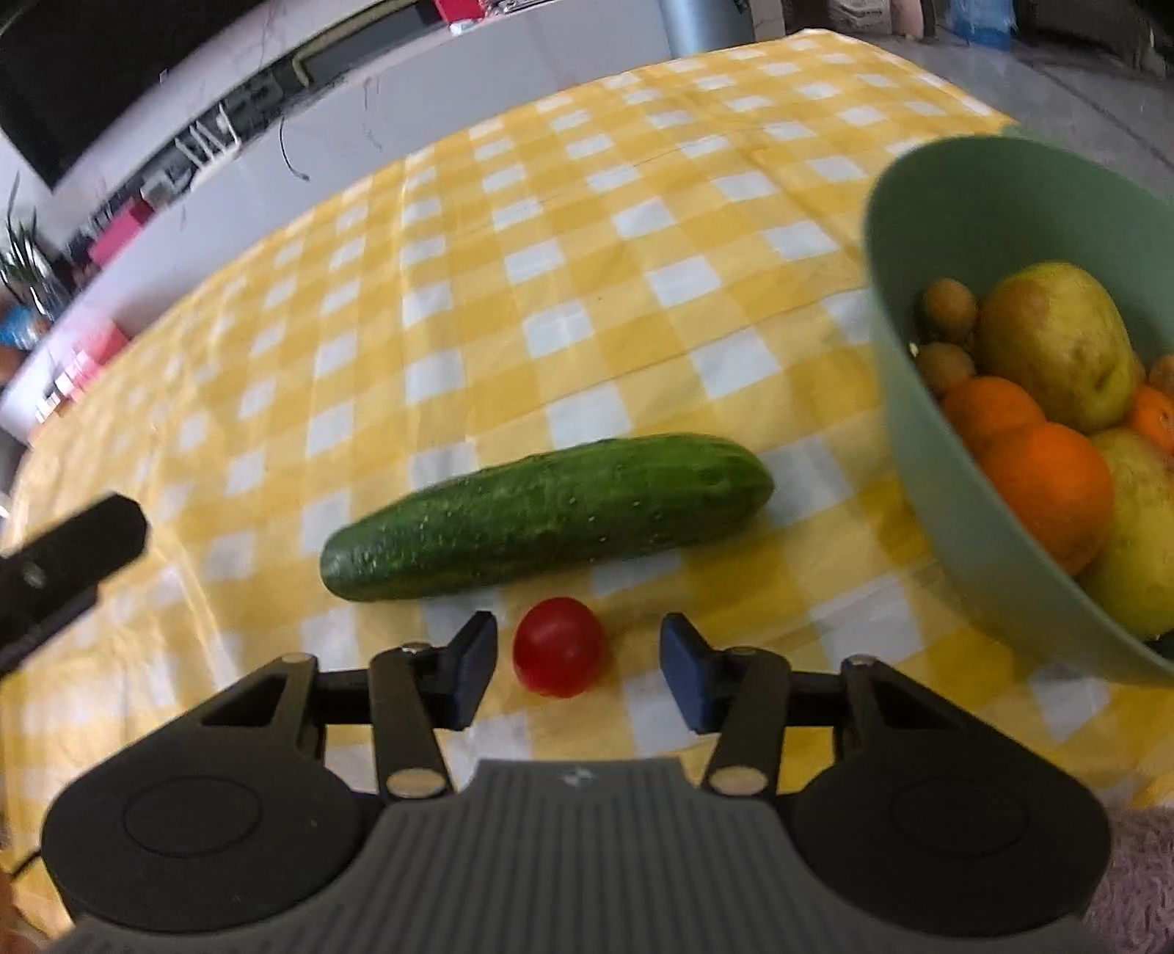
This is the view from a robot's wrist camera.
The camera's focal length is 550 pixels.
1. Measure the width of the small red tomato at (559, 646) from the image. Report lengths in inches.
1.1 inches
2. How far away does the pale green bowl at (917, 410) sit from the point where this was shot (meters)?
0.095 meters
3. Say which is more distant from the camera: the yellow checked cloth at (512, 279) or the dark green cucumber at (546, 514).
the yellow checked cloth
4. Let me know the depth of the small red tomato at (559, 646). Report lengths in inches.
6.0 inches
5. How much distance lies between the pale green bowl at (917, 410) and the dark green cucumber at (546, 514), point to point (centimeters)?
10.2 centimeters
